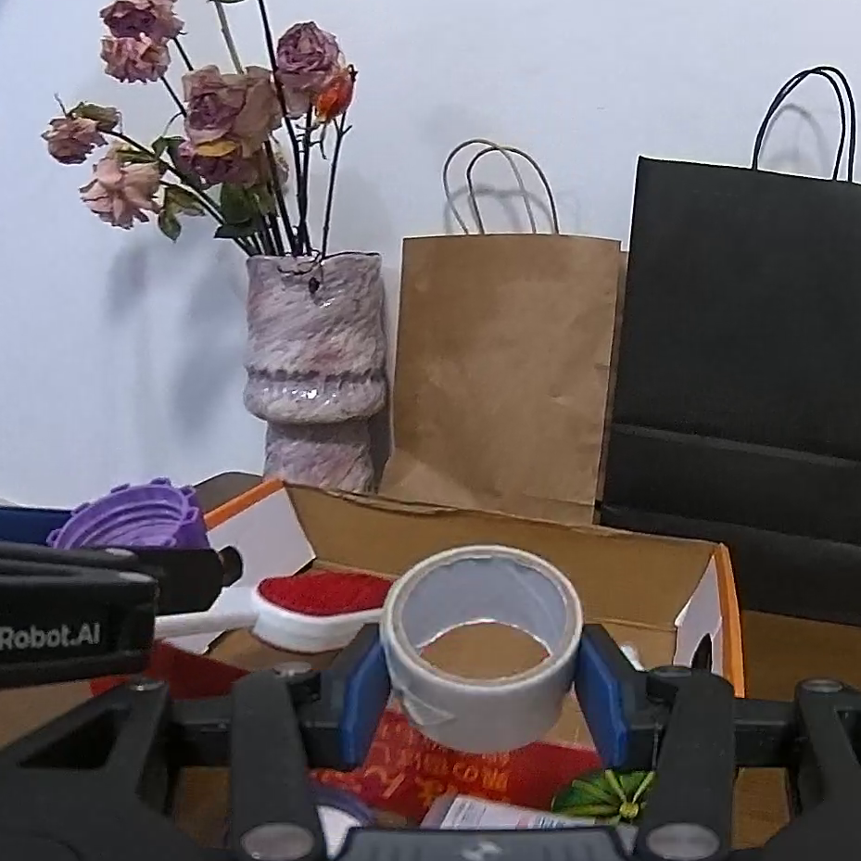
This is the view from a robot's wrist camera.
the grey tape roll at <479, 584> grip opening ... 3.8 centimetres.
